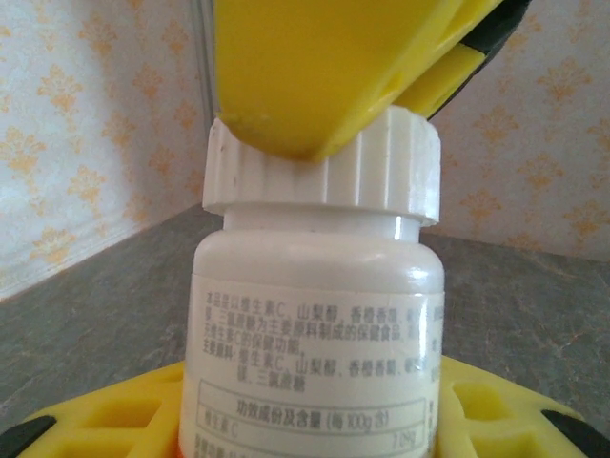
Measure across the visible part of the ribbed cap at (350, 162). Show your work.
Real size: about 4.0 cm
Opposite edges: (208, 155), (439, 167)
Size in the image = sqrt((439 - 208)^2 + (167 - 155)^2) = 231 px
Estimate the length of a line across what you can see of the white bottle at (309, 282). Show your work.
Real size: about 4.1 cm
Opposite edges: (193, 282), (443, 282)
Size in the image = 443 - 193 = 250 px
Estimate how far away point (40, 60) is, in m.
0.438
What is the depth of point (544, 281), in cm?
45.4
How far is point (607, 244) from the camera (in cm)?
53.4
